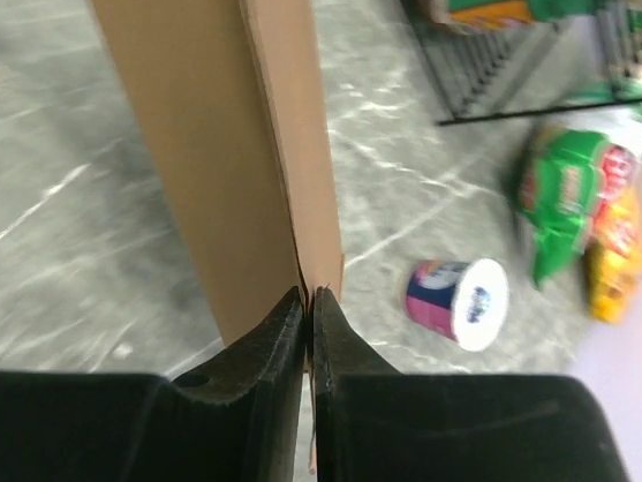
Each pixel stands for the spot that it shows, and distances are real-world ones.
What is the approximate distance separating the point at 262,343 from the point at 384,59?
303 millimetres

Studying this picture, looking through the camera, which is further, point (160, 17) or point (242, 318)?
point (242, 318)

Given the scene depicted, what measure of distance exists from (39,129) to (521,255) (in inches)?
18.52

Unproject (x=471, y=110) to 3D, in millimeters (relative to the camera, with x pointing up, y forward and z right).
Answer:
(122, 420, 141)

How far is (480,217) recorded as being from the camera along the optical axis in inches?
17.70

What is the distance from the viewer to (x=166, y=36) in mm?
131

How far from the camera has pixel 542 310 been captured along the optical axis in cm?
55.9

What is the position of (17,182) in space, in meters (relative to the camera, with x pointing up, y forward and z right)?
(0.027, 0.212, -0.142)

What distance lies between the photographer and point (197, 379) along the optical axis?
7.4cm

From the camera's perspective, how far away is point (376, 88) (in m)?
0.343

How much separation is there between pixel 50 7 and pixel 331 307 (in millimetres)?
202

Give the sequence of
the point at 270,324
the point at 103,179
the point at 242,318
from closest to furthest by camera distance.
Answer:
the point at 270,324 < the point at 242,318 < the point at 103,179

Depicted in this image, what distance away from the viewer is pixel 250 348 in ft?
0.303

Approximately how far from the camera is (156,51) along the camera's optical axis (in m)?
0.134

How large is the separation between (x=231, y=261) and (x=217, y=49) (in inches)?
3.13

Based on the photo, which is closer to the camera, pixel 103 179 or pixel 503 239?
pixel 103 179

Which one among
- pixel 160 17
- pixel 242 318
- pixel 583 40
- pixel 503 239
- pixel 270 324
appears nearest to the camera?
pixel 270 324

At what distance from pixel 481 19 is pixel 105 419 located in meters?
0.354

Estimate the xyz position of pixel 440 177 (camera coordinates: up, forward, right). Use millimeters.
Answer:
(57, 403, 107)

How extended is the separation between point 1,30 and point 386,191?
0.259 meters

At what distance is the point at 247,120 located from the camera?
0.140 metres

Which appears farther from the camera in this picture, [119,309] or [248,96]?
[119,309]

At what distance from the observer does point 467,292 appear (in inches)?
13.23
